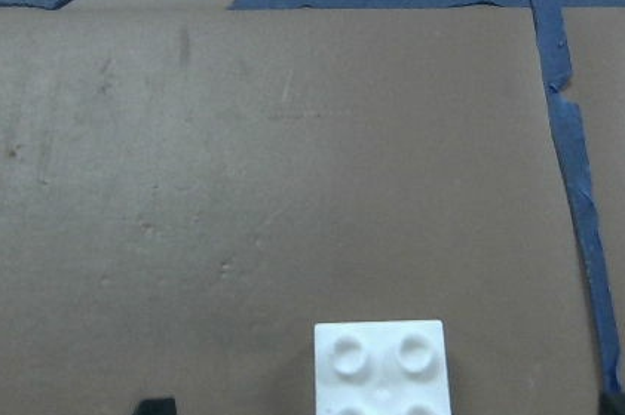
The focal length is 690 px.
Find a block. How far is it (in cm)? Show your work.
Pixel: (383, 405)
Endpoints: (316, 394), (446, 390)
Size in pixels = sqrt((446 - 316)^2 + (394 - 390)^2) = 130 px
Actual size ≈ 3.1 cm
Distance = focal length * actual size / size in pixels = 690 * 3.1 / 130 = 16.5 cm
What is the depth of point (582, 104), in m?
0.215
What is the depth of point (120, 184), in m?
0.205
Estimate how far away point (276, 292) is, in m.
0.192
